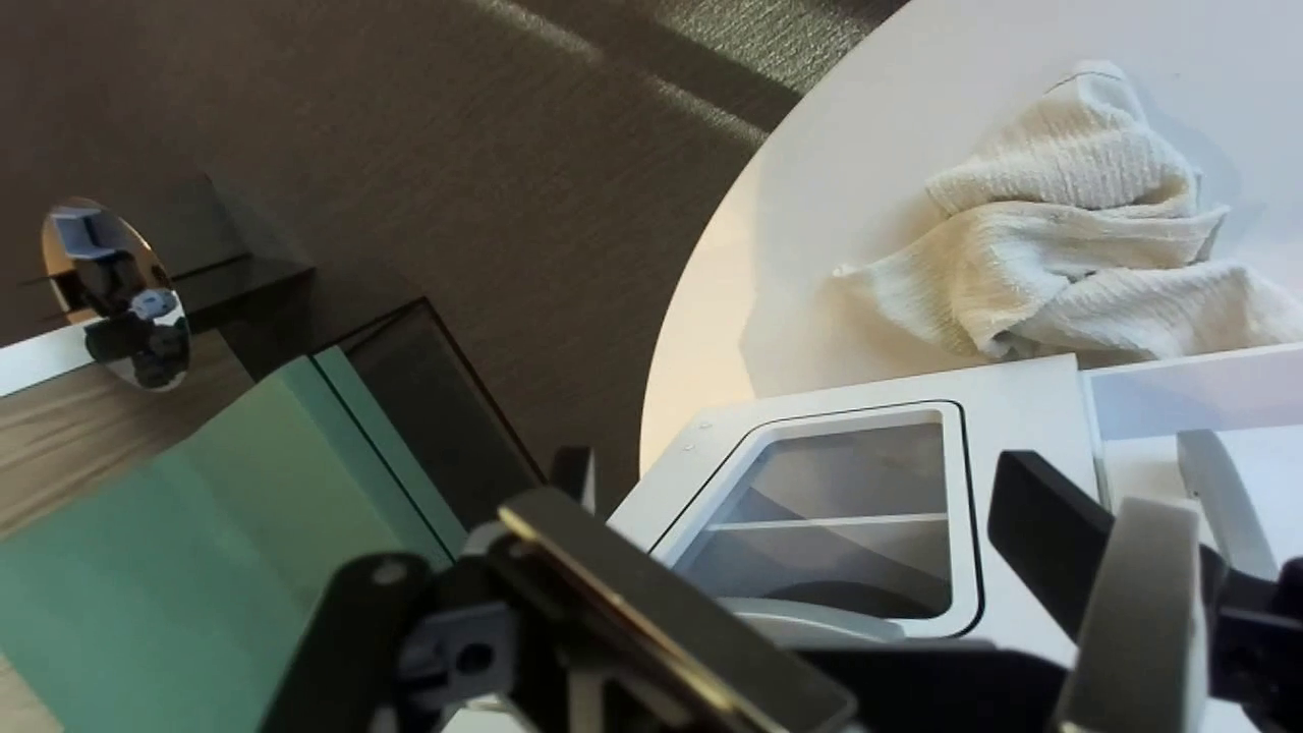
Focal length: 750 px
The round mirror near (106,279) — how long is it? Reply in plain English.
The actual length of the round mirror near (106,279) is close to 43 cm.
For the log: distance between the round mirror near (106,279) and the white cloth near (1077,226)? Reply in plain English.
The round mirror near (106,279) and the white cloth near (1077,226) sit about 183 cm from each other.
